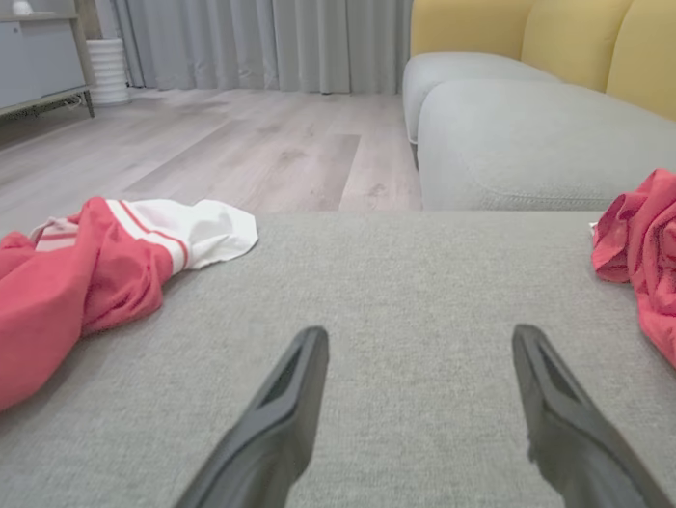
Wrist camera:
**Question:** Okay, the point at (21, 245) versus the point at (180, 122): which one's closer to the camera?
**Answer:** point at (21, 245)

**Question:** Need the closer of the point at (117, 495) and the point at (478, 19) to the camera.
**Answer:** point at (117, 495)

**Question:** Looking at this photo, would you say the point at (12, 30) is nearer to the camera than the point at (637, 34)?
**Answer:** No

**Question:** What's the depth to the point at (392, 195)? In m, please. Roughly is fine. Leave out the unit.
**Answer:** 1.6

